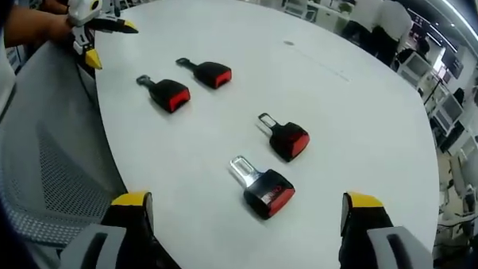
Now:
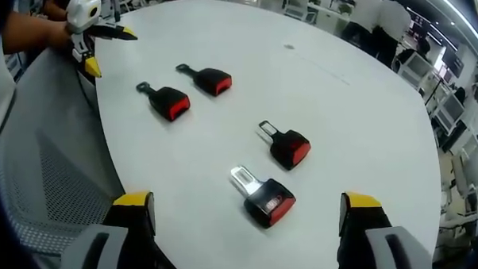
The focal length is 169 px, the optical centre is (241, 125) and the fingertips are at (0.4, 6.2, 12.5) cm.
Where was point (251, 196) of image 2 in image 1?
[250, 187]
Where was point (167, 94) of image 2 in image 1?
[168, 87]
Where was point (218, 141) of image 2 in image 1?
[218, 133]
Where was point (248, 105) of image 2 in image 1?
[247, 98]
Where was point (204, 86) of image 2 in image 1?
[204, 79]
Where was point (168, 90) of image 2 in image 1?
[169, 83]
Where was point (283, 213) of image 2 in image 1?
[283, 203]
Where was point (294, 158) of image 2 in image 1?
[294, 149]
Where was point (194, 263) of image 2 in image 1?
[194, 257]
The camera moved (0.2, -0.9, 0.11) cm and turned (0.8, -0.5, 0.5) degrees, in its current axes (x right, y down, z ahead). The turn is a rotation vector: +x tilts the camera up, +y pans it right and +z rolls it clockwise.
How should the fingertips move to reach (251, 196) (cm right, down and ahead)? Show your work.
Same point in image 1: (250, 187)
Lens distortion: small
Corrected for the turn = (250, 187) rotated by (-0.8, 0.5, -0.5) degrees = (252, 190)
Parallax in y = 190 - 196 = -6 px, too small to triangulate
Depth by eye ~ 19.1 cm
Right of the camera ~ 1.3 cm
Down from the camera ~ 8.6 cm
Offset = (right, down, depth) - fingertips = (1.3, 8.6, 19.1) - (0.4, 6.2, 12.5) = (0.9, 2.4, 6.6) cm
Is that point where the fingertips would close? no
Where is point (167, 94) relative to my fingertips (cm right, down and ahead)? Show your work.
Same point in image 1: (168, 87)
Lens distortion: small
Corrected for the turn = (168, 87) rotated by (-0.8, 0.5, -0.5) degrees = (170, 90)
Parallax in y = 90 - 94 = -4 px, too small to triangulate
Depth by eye ~ 27.8 cm
Right of the camera ~ -13.0 cm
Down from the camera ~ -5.4 cm
Offset = (right, down, depth) - fingertips = (-13.0, -5.4, 27.8) - (0.4, 6.2, 12.5) = (-13.4, -11.6, 15.3) cm
Is that point where the fingertips would close? no
